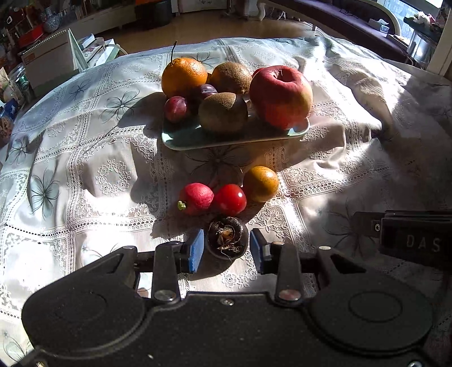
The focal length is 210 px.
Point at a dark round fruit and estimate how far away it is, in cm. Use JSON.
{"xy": [227, 238], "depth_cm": 19.0}
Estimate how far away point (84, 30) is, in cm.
157.4
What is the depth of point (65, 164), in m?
0.230
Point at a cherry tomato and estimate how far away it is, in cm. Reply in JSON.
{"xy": [229, 199], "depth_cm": 20.8}
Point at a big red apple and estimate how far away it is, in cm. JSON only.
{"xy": [281, 95], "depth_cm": 20.7}
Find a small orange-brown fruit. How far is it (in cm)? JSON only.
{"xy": [260, 183], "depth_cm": 21.2}
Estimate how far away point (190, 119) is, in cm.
26.3
